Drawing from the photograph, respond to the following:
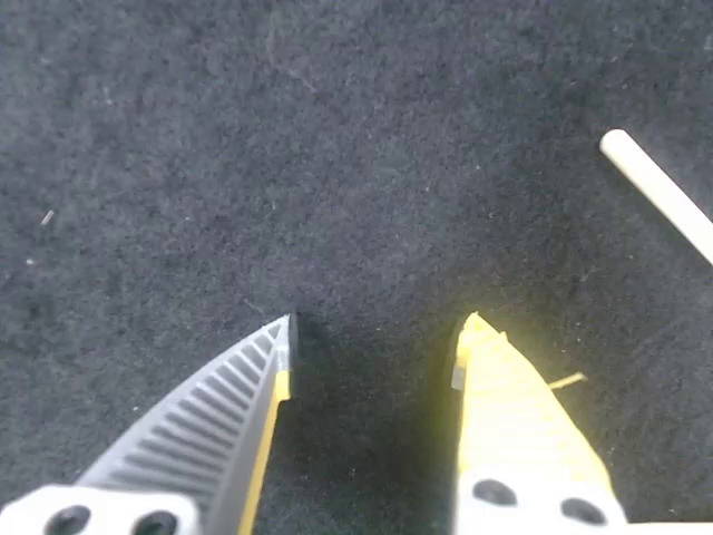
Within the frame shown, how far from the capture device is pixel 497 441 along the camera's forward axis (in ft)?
0.275

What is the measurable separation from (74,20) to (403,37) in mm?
72

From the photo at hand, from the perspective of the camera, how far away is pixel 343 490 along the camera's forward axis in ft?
0.449

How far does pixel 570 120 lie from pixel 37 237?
5.07 inches

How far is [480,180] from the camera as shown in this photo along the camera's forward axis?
0.123 meters

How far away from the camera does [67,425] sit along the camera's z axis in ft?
0.418

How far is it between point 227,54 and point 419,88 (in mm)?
44

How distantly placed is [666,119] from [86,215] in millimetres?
141

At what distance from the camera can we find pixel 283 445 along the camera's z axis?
133 millimetres

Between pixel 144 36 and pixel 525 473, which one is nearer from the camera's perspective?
pixel 525 473

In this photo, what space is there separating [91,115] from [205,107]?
0.083 feet

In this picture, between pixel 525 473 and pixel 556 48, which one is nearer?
pixel 525 473

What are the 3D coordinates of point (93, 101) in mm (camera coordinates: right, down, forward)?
(-56, -35, 113)

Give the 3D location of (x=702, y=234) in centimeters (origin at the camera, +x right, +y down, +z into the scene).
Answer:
(9.1, -0.7, 13.0)

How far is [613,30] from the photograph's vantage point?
0.118m

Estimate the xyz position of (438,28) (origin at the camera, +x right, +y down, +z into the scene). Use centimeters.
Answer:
(2.1, -5.3, 11.5)

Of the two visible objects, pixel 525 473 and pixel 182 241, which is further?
pixel 182 241

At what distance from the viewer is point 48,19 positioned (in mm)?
110

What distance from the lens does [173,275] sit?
0.122 m

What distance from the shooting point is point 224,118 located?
4.56 inches

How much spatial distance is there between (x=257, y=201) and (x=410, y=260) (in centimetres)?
4.0
